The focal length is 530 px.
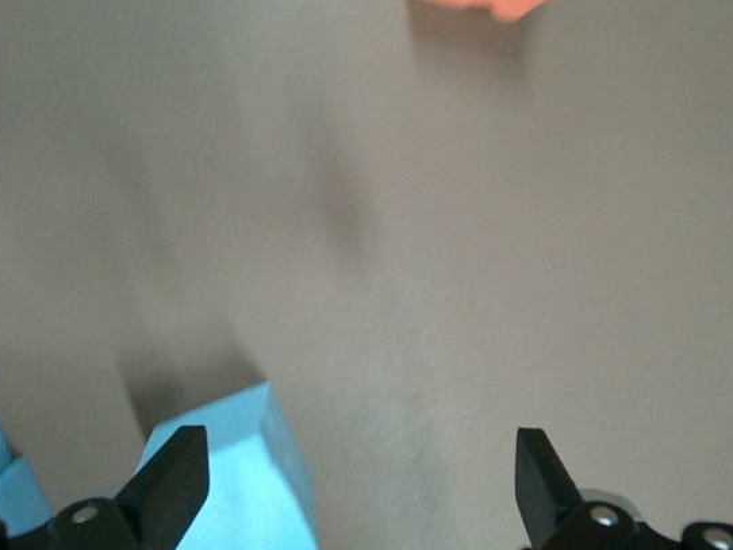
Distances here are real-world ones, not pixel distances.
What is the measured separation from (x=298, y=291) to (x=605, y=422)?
198 millimetres

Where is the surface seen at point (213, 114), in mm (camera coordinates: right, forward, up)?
(-71, 246, 75)

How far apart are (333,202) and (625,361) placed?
0.20 m

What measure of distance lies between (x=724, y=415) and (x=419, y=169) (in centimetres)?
25.2

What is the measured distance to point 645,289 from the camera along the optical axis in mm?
297

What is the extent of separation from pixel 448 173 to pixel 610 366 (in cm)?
15.0

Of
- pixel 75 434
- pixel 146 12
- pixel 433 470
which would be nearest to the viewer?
pixel 146 12

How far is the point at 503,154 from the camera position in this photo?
27.1cm

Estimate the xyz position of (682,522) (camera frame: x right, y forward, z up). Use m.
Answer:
(0.203, 0.327, -0.159)

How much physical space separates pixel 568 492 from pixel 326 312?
170 millimetres

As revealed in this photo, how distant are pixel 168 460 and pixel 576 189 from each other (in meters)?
0.24

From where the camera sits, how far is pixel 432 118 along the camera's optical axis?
262 mm

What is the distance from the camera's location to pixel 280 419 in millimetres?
264

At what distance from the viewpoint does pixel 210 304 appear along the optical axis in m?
0.26

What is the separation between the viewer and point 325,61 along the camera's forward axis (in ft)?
0.82

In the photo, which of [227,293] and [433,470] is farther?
[433,470]

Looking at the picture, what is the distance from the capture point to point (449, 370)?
0.933 ft

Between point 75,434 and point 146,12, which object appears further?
point 75,434

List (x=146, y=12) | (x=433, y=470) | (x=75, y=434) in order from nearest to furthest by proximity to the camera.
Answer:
(x=146, y=12), (x=75, y=434), (x=433, y=470)

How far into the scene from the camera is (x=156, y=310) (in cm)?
25.5

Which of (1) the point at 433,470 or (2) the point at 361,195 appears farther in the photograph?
(1) the point at 433,470

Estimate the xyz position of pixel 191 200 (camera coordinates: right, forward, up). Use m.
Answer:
(-0.082, 0.250, 0.035)

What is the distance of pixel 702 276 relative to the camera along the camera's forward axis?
0.30 meters
